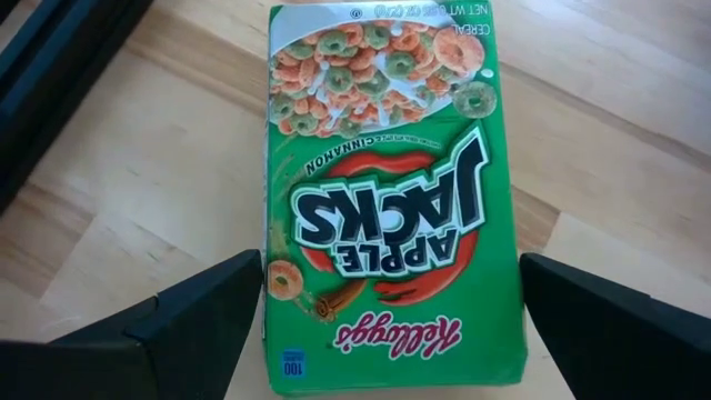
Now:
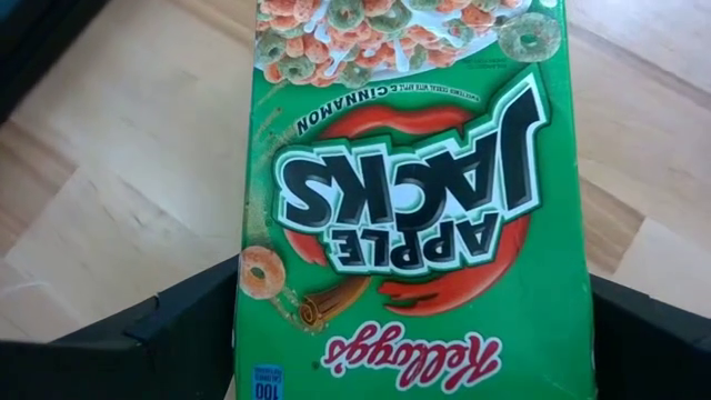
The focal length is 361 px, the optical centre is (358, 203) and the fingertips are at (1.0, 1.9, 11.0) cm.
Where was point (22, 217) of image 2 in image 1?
[51, 263]
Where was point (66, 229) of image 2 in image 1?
[90, 269]
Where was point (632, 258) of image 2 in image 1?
[553, 244]
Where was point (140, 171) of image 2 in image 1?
[150, 215]
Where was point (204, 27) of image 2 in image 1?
[196, 88]
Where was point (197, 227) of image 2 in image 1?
[204, 257]
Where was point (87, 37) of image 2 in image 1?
[88, 102]
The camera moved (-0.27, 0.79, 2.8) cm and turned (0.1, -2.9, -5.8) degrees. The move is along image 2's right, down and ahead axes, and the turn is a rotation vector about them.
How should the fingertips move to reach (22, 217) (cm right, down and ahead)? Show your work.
Same point in image 1: (51, 263)
Lens distortion: small
Without the rotation = (51, 263) rotated by (-0.1, 2.9, 5.8) degrees = (77, 232)
Parallax in x = 77 - 22 = 55 px
Pixels from centre = 77 - 358 = -281 px
Depth = (focal length · move right - pixels from centre · move ahead) / parallax = (361 · (-0.27) - (-281) · 2.8) / 55 = (-97.47 - (-786.8)) / 55 = 689.33 / 55 = 12.5 cm
Right of the camera ≈ -11.8 cm
Down from the camera ≈ 0.5 cm
From the fingertips = (right, down, depth) - fingertips = (-11.8, 0.5, 12.5) - (1.0, 1.9, 11.0) = (-12.8, -1.4, 1.5) cm
Is that point where the fingertips would close? no
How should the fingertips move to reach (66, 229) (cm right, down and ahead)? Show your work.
Same point in image 1: (90, 269)
Lens distortion: small
Without the rotation = (90, 269) rotated by (-0.1, 2.9, 5.8) degrees = (112, 242)
Parallax in x = 112 - 66 = 46 px
Pixels from centre = 112 - 358 = -246 px
Depth = (focal length · move right - pixels from centre · move ahead) / parallax = (361 · (-0.27) - (-246) · 2.8) / 46 = (-97.47 - (-688.8)) / 46 = 591.33 / 46 = 12.9 cm
Right of the camera ≈ -10.6 cm
Down from the camera ≈ 0.9 cm
From the fingertips = (right, down, depth) - fingertips = (-10.6, 0.9, 12.9) - (1.0, 1.9, 11.0) = (-11.6, -1.0, 1.9) cm
Is that point where the fingertips would close? no
